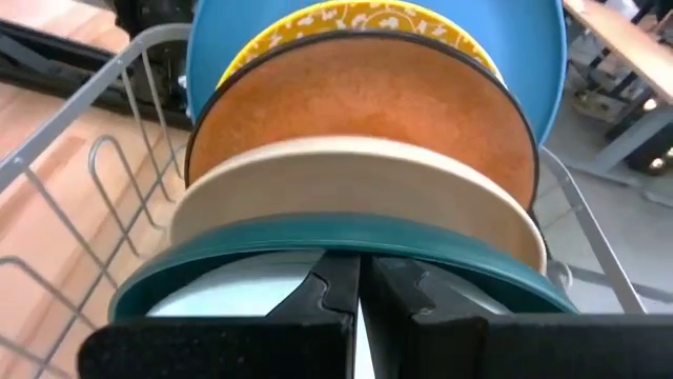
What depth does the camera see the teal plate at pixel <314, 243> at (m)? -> 0.087 m.
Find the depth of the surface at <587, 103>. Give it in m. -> Somewhere near 2.745 m.
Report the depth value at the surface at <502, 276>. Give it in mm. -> Its depth is about 93 mm.
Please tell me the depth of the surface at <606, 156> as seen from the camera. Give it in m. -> Approximately 2.210 m.
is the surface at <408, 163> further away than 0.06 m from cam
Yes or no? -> Yes.
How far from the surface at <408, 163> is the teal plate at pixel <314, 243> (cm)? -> ~4.5 cm
